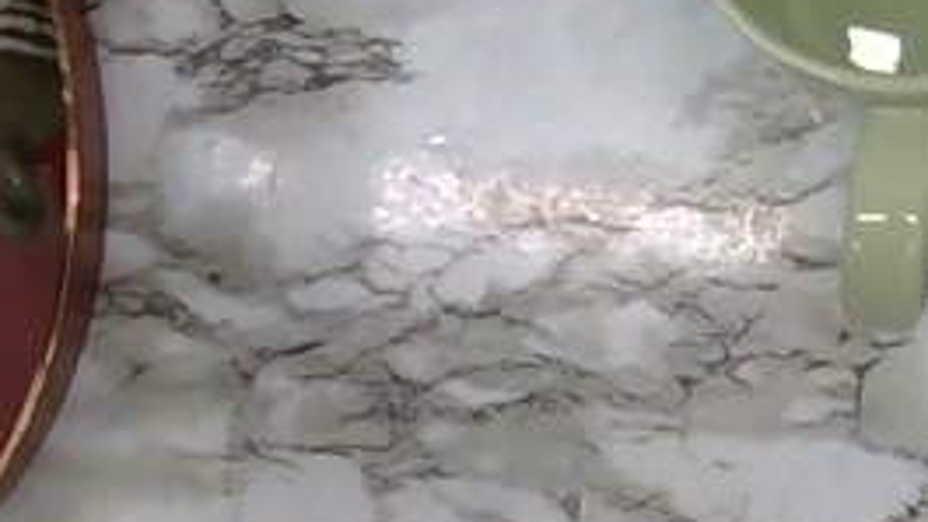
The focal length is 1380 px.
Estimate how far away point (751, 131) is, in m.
0.33
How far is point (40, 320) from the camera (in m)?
0.40
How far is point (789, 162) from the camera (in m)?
0.32
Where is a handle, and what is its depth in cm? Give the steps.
Position in the image: (905, 159)
Edge pixels: (877, 327), (913, 109)
Span in the image = √((913 - 877)² + (327 - 109)²) = 221 px
Actual span ≈ 3.9 cm
Depth = focal length × actual span / span in the image = 1380 × 3.9 / 221 = 24.4 cm
